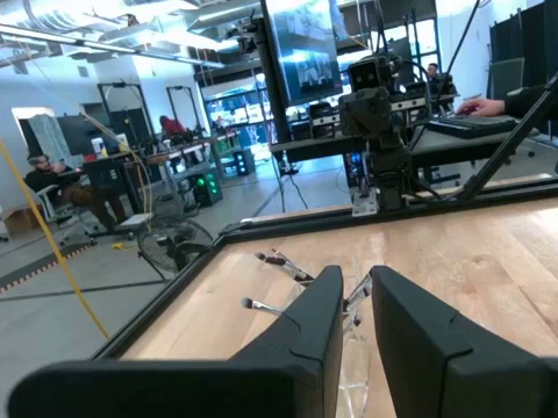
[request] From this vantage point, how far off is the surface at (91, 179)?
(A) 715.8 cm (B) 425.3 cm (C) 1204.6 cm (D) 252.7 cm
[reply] (B)
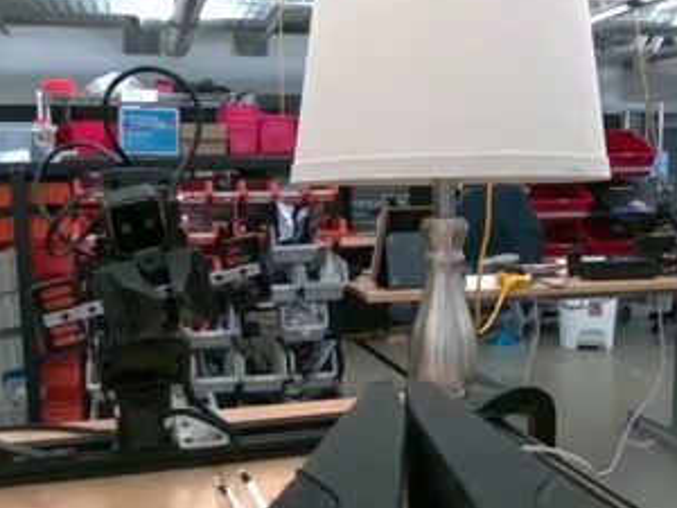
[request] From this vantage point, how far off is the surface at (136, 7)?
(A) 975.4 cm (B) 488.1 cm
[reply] (B)
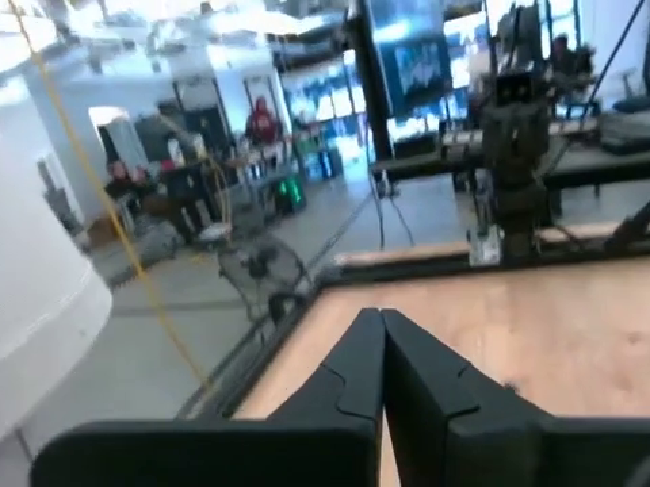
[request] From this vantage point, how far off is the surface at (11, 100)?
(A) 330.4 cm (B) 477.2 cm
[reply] (B)
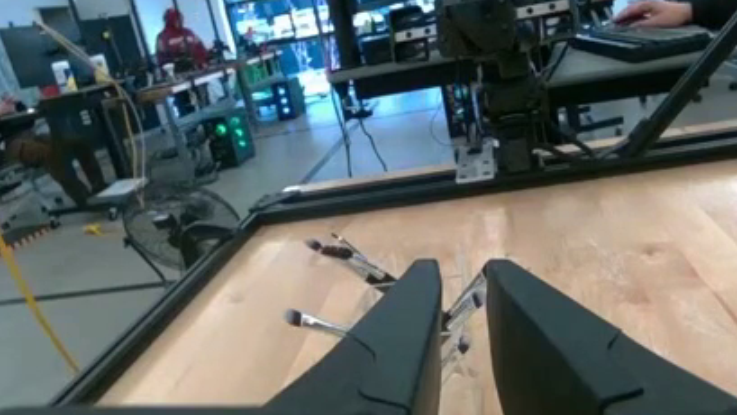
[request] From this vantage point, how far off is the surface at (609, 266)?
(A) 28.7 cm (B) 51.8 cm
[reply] (B)
